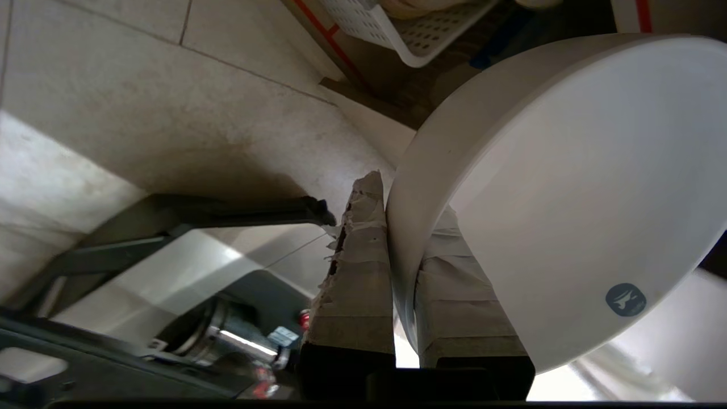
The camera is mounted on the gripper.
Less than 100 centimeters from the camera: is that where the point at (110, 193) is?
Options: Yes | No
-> Yes
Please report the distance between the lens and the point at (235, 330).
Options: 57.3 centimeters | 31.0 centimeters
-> 57.3 centimeters
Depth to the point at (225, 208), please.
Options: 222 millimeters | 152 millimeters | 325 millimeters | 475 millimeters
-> 475 millimeters
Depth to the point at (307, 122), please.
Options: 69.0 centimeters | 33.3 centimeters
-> 69.0 centimeters
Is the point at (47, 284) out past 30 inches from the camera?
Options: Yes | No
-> No
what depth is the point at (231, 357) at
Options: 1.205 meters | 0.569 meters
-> 0.569 meters
